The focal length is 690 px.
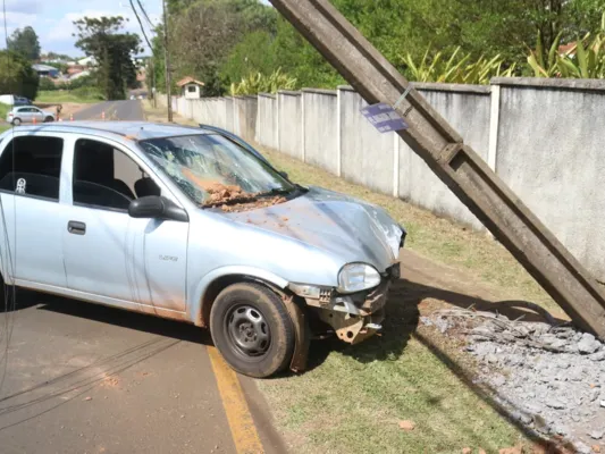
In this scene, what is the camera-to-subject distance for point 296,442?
4094 mm

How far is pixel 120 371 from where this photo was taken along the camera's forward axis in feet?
16.8

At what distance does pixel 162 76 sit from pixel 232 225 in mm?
76606

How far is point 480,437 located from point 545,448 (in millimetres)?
359

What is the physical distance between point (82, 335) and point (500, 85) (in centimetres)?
606

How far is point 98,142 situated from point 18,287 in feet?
6.01

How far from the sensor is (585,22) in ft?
38.3

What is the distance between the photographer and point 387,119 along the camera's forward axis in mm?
4562

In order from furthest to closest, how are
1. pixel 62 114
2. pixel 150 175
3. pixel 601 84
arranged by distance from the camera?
pixel 62 114
pixel 601 84
pixel 150 175

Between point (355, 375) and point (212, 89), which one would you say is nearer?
point (355, 375)

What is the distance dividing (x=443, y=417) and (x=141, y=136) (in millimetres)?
3339

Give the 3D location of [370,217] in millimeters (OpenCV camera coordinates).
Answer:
(563, -80, 5699)

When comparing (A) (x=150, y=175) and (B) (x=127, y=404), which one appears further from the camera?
(A) (x=150, y=175)

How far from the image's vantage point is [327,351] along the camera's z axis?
5348mm

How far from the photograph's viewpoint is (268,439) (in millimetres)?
4149

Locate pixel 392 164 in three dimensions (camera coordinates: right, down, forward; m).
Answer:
(1.64, -1.15, 12.60)

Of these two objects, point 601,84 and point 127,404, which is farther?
point 601,84

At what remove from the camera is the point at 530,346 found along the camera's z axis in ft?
17.0

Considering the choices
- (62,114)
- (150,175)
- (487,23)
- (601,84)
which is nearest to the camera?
(150,175)

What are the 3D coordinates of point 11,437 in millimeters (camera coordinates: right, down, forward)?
(-1785, 1293, 4185)

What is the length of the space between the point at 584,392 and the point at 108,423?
3073mm

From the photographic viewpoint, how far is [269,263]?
475 centimetres

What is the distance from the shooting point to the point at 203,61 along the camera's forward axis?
64.5m
